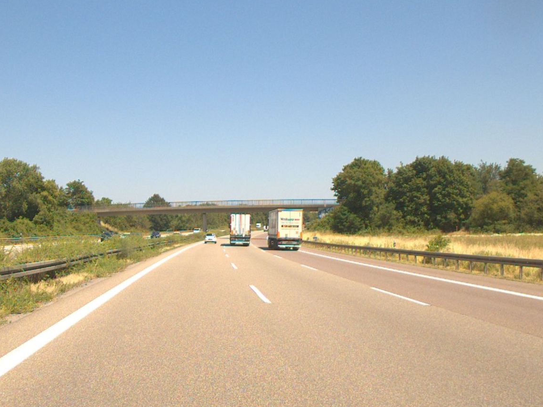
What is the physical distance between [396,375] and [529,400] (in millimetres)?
1547

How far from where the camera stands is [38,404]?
6.79 m

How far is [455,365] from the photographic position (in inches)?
375

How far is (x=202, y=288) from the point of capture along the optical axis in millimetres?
22049

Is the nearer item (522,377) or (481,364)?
(522,377)

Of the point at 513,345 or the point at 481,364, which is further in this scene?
the point at 513,345

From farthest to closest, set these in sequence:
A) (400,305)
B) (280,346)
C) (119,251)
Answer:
(119,251), (400,305), (280,346)

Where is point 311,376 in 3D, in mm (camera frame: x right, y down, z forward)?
(436, 1828, 8482)

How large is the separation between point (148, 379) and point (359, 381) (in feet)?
7.35

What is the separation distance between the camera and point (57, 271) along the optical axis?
80.0 feet

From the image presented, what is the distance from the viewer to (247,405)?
692 centimetres

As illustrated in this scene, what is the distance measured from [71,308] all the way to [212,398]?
926 centimetres

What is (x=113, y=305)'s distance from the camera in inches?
649

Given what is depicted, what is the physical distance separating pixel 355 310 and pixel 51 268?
1101 centimetres

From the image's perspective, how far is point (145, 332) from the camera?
11.9 m

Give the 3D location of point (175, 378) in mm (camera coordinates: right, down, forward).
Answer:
(-1037, 1808, 8191)

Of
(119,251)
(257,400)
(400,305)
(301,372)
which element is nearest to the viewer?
(257,400)

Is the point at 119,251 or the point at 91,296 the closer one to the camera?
the point at 91,296

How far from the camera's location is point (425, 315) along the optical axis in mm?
15704

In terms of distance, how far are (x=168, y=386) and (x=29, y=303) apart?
357 inches

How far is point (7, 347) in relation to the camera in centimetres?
1005

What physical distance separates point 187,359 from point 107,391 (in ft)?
6.81

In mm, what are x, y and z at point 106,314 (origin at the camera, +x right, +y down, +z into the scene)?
(-3192, 2037, 14549)
